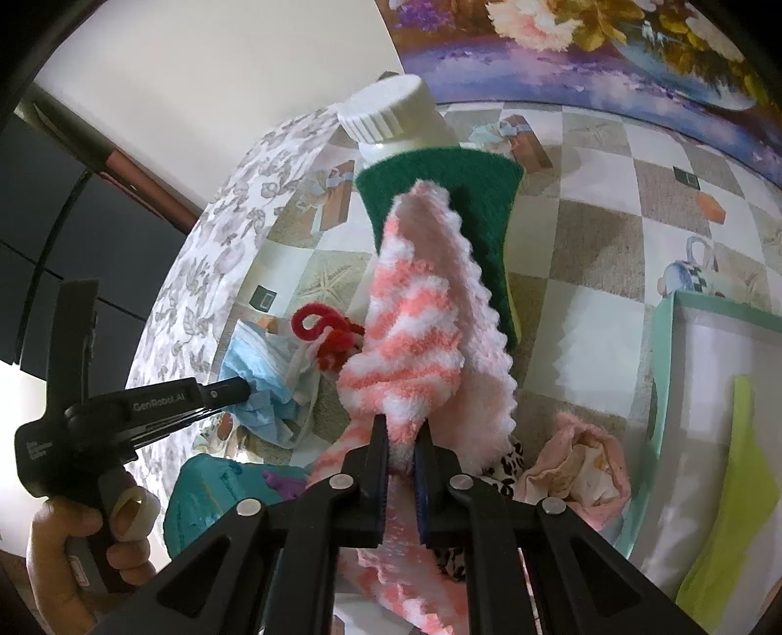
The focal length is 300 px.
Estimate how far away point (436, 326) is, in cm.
11.4
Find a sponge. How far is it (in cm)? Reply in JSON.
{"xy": [482, 181], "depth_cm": 10.3}
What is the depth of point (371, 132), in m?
0.121
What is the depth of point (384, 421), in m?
0.108
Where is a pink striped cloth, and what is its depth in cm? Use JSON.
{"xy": [433, 358], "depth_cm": 11.5}
